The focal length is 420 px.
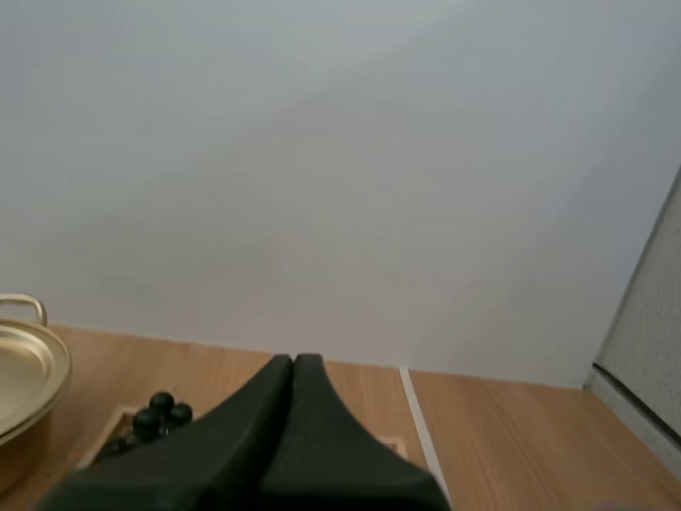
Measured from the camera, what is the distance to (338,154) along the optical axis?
1.464 feet

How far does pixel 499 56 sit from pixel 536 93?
57 mm

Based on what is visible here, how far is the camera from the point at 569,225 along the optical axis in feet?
1.604

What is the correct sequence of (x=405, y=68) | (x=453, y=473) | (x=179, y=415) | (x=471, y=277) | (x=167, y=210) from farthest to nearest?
(x=471, y=277)
(x=167, y=210)
(x=405, y=68)
(x=453, y=473)
(x=179, y=415)

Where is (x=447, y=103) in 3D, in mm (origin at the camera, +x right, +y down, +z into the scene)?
(112, -160, 434)

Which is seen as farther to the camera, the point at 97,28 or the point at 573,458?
the point at 573,458

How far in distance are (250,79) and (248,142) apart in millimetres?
62

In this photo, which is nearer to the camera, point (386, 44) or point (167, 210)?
point (386, 44)

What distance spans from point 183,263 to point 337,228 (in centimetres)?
18.3

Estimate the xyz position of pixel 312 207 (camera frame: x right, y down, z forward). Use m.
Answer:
(-0.031, -0.053, 0.465)

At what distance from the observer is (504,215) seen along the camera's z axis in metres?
0.480

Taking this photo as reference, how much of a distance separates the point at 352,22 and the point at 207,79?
153mm

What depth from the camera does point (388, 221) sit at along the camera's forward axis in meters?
0.476

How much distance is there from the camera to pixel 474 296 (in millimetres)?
514

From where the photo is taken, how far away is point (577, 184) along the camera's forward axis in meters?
0.472

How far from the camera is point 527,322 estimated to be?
20.88 inches

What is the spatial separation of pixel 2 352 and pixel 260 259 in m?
0.246

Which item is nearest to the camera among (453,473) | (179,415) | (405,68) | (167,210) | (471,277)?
(179,415)

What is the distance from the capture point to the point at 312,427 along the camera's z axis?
0.074 m

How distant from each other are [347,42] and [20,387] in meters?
0.407

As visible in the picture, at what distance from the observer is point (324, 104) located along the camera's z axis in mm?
428

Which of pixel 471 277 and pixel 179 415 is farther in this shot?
pixel 471 277

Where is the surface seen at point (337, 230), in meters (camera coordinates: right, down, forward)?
(-0.004, -0.029, 0.476)
